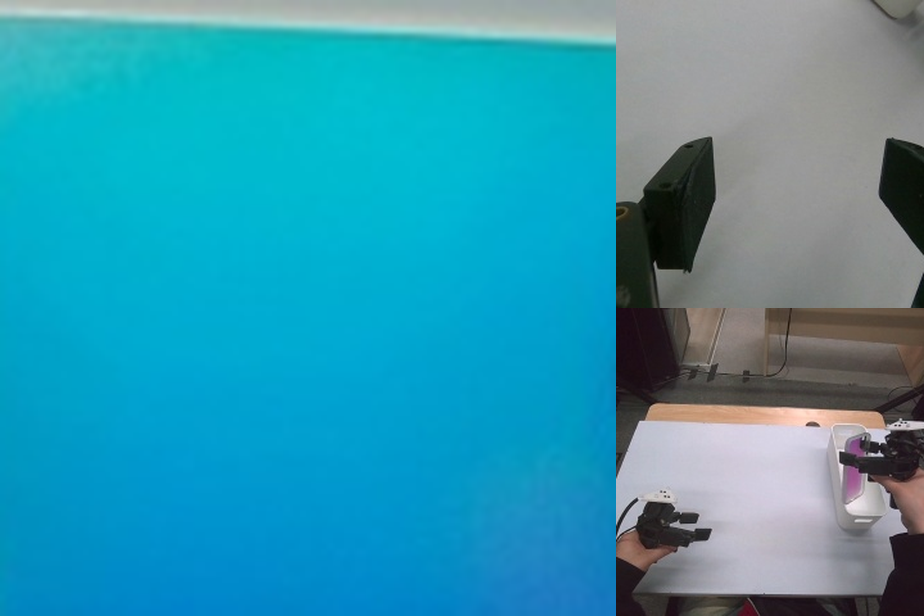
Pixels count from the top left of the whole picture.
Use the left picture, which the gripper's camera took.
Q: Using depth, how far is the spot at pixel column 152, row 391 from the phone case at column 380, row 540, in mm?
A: Approximately 20 mm.
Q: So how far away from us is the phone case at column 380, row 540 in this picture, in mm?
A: Approximately 86 mm.
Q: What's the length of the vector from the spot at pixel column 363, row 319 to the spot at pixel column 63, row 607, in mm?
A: Approximately 32 mm.
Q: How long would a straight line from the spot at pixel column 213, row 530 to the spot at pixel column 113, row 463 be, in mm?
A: Approximately 9 mm.
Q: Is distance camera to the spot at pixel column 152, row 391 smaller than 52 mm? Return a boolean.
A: False
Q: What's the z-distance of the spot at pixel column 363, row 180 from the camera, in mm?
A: Approximately 76 mm.
